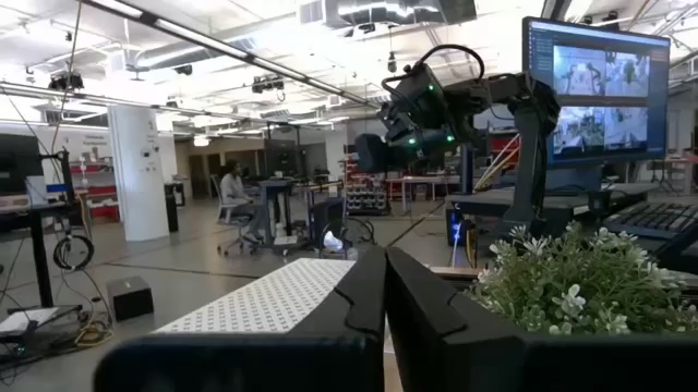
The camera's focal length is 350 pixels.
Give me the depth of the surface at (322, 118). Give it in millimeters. That's 5368 millimeters.
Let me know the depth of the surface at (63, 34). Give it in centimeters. Close to 390 centimeters.
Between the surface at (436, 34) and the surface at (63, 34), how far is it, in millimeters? They're about 4344 millimeters apart.
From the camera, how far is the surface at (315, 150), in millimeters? Roughly 5052 millimeters from the viewpoint.
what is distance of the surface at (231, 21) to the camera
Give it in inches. It's 154 inches away.
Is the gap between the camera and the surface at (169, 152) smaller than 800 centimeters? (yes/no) yes
